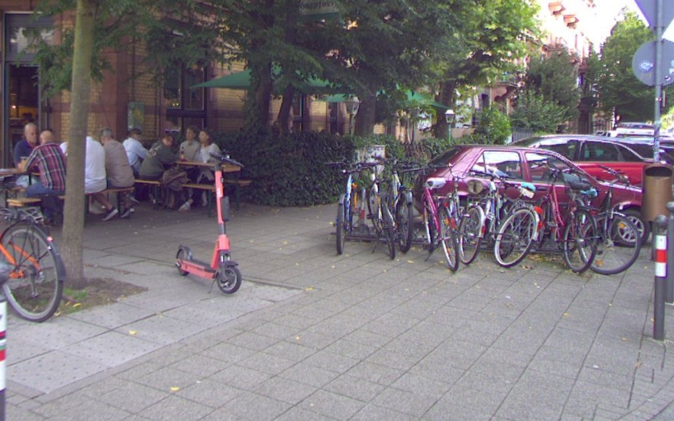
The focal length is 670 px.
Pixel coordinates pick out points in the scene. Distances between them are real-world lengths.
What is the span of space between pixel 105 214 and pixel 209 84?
19.8 feet

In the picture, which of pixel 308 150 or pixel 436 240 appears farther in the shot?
pixel 308 150

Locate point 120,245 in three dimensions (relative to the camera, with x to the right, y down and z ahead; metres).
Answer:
(-2.58, 0.40, 7.78)

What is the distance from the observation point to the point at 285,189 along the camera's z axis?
480 inches

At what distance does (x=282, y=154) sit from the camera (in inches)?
481

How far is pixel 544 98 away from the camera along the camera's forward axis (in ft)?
125

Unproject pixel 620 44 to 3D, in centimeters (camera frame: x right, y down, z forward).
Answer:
(2594, -1492, 6472)

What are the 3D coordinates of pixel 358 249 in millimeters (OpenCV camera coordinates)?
(229, 434, 8228)

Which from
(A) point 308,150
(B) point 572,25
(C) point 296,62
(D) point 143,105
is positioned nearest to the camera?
(C) point 296,62

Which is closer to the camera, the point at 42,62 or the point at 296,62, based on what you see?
the point at 296,62

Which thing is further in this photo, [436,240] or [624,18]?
[624,18]

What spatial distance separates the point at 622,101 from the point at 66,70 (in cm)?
6335

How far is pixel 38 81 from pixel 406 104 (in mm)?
9795

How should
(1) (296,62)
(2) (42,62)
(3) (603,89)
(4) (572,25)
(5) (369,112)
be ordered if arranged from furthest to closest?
(3) (603,89)
(4) (572,25)
(5) (369,112)
(2) (42,62)
(1) (296,62)

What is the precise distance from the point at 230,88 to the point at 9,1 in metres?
5.81

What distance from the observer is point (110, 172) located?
9.54 metres

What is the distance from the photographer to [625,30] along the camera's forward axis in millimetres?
64944

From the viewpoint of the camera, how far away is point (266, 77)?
477 inches

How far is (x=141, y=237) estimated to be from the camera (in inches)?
325

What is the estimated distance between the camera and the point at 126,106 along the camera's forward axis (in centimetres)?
1349

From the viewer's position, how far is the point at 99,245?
768 cm

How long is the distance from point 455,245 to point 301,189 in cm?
516

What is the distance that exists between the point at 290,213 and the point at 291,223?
3.42 ft
